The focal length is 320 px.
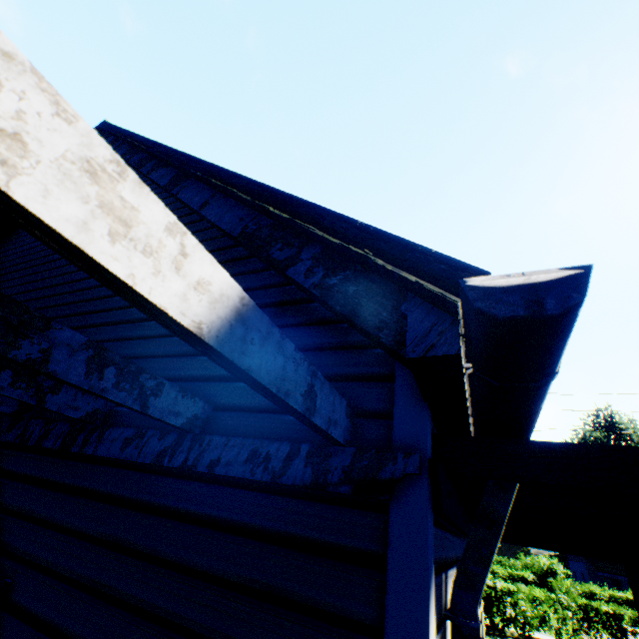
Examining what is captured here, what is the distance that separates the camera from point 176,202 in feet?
11.5

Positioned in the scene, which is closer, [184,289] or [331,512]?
[184,289]

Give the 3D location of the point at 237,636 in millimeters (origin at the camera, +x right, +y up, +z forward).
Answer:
(-287, -1103, 1111)

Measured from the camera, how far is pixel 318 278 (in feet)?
4.39

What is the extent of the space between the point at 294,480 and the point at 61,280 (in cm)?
376

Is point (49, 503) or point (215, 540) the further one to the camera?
point (49, 503)

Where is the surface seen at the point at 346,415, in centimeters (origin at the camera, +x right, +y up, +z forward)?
(11, -39, 129)

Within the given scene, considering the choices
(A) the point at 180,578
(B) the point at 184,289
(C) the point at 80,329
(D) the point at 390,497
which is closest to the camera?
(B) the point at 184,289

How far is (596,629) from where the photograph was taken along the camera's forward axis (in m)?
12.5

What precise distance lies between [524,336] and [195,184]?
8.10 ft

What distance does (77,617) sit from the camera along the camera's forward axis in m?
1.37

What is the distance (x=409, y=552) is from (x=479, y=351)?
0.69 m

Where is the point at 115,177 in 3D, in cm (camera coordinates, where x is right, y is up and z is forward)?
(-31, 22, 48)

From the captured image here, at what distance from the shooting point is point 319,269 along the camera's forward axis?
1.36 metres

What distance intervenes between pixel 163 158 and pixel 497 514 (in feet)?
11.7

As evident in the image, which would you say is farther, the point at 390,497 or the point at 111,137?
the point at 111,137

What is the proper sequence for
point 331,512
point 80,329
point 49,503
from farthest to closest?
point 80,329 → point 49,503 → point 331,512

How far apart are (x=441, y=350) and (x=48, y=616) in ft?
6.75

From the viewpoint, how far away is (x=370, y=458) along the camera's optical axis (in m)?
1.21

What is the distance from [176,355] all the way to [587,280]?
6.78ft

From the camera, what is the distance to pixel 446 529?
1740 mm

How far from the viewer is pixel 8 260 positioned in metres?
4.86

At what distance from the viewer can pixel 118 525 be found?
1543 mm
